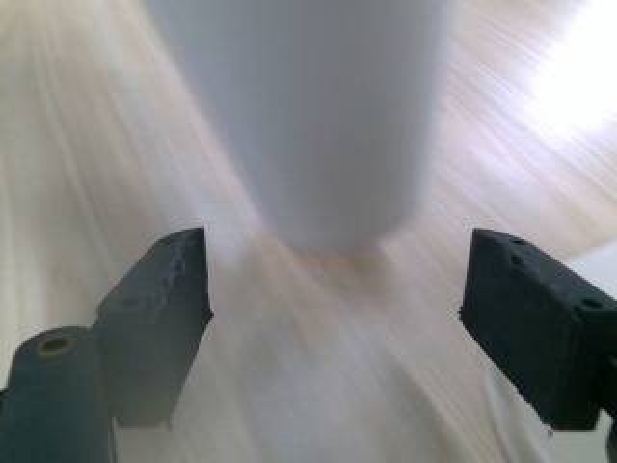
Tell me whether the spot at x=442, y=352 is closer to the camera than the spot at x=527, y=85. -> Yes.
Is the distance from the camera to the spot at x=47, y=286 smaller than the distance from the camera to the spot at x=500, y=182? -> Yes.
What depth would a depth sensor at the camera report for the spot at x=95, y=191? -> 15.3 centimetres.
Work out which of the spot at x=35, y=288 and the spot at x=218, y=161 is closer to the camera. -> The spot at x=35, y=288.
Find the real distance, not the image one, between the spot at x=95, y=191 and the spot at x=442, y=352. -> 13.4 centimetres.
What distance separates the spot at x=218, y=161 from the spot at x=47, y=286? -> 8.0 centimetres.
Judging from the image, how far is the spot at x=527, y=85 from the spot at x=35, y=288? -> 26.7 centimetres.
